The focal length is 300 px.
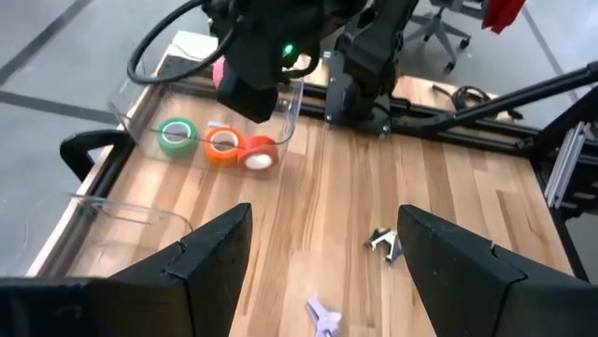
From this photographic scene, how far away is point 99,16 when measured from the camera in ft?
6.704

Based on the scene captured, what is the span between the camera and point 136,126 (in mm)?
493

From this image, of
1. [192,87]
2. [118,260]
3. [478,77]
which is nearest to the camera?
[118,260]

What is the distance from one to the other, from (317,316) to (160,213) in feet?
0.849

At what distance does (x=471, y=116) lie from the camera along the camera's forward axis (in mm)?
546

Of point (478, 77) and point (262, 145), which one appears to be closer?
point (262, 145)

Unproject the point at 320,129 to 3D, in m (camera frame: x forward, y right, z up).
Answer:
(0.570, 0.037, 0.078)

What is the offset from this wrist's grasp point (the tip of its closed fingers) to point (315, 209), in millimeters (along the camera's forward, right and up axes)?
(365, 12, -40)

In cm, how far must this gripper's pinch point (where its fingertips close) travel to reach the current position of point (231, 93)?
22.9

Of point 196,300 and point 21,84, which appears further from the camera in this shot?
point 21,84

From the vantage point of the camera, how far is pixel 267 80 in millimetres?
230

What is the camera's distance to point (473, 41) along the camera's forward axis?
103.66 inches

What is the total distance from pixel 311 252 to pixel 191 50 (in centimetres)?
48.3

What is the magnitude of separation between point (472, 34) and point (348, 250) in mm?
3007

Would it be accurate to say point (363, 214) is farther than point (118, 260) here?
Yes

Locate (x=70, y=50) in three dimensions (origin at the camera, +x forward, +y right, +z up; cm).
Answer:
(181.7, -140.0, 73.6)

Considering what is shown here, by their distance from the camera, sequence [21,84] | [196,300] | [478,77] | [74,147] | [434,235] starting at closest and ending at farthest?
[196,300]
[434,235]
[74,147]
[21,84]
[478,77]

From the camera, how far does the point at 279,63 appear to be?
22.4 centimetres

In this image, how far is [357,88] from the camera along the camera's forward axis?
530 mm

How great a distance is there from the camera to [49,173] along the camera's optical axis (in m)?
1.345

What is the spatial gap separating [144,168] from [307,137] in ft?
0.908

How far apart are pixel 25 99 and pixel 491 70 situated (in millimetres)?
3131

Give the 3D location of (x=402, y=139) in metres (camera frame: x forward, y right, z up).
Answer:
(0.585, 0.196, 0.063)

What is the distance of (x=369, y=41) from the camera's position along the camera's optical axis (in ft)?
1.421

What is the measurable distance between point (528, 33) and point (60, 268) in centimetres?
380.9

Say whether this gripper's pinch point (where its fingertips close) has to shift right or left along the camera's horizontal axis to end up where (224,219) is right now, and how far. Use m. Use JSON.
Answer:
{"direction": "left", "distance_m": 0.033}

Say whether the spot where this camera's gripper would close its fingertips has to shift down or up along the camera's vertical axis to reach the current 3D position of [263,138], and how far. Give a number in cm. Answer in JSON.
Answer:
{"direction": "up", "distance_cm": 6.9}
